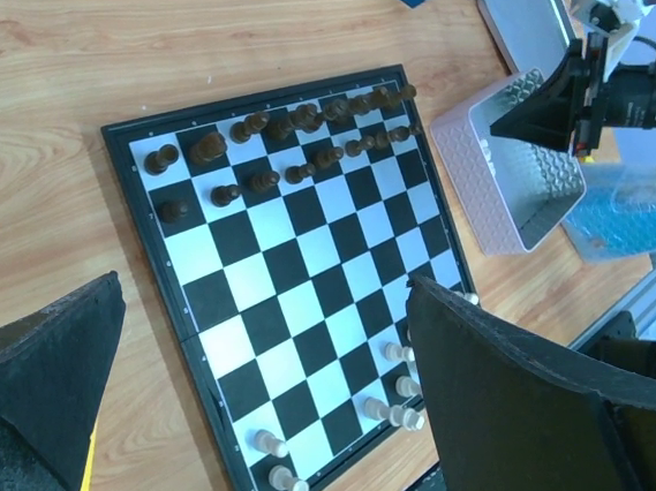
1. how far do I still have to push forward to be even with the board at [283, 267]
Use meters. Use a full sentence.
Counting only the direction the gripper points, the board at [283, 267] is ahead of the jaw tips by 0.15 m.
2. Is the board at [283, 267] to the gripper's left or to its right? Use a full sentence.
The lateral correction needed for the board at [283, 267] is to the right.
